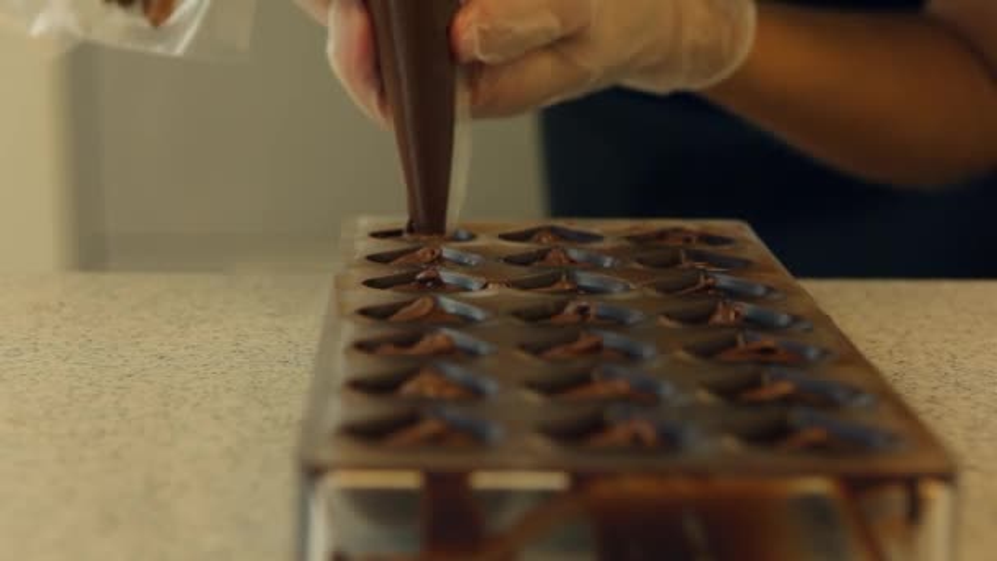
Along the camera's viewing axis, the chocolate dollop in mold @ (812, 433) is 0.417 meters out.
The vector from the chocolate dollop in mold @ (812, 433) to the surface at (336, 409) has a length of 0.100 meters.
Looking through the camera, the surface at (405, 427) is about 0.423 meters away.
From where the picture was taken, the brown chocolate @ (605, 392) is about 0.446 meters away.
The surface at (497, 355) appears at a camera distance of 0.470 meters.
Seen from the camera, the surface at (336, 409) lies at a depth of 0.424 meters.
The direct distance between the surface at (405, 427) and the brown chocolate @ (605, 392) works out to 0.050 meters.
